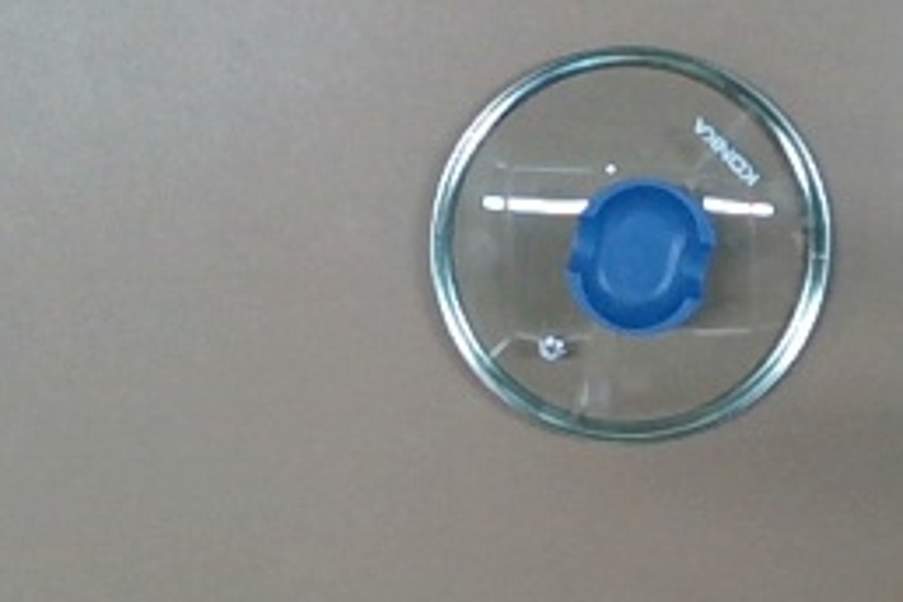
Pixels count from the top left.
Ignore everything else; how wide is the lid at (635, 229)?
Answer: Approximately 17.2 cm
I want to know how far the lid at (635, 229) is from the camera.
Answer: Approximately 54.5 cm
